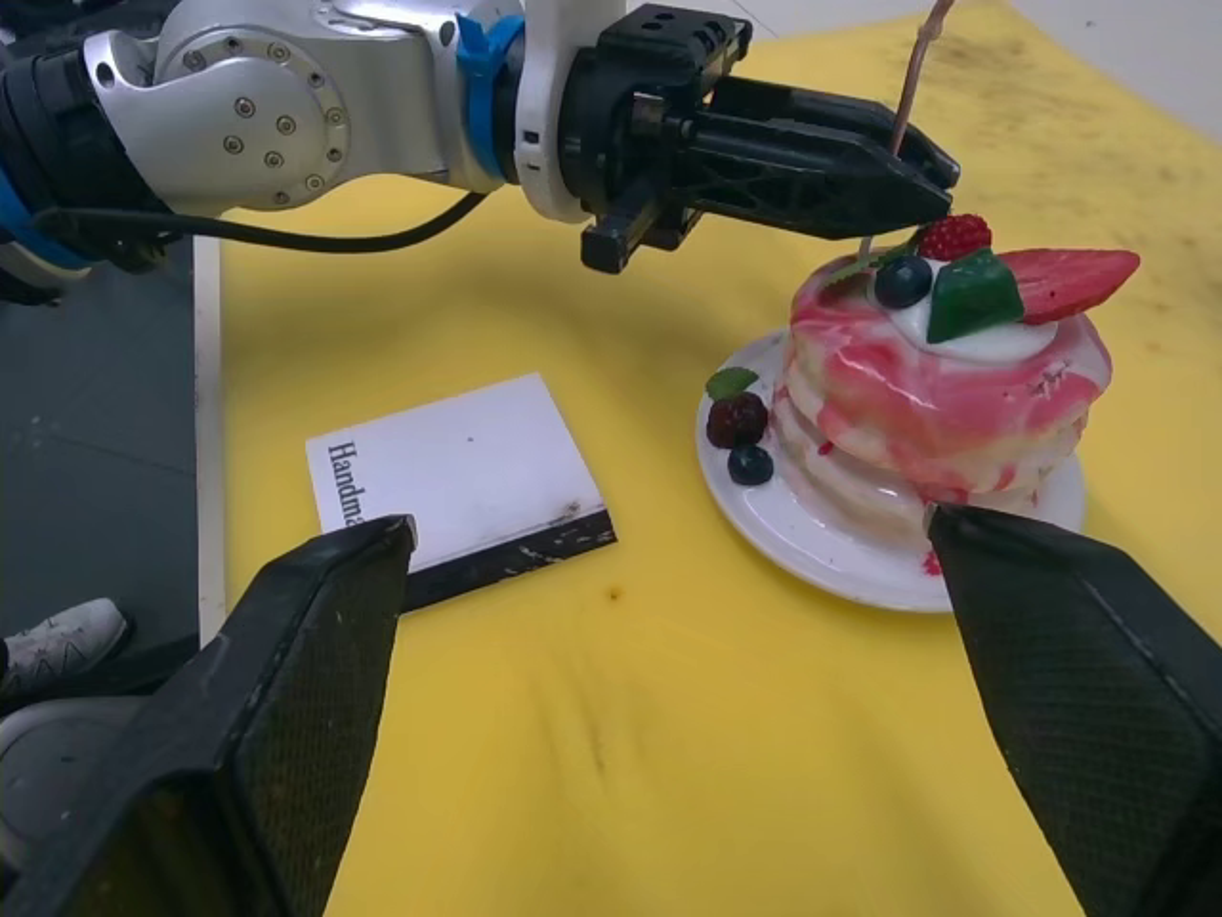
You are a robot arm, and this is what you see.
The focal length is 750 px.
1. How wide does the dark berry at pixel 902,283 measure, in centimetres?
approximately 1.5 centimetres
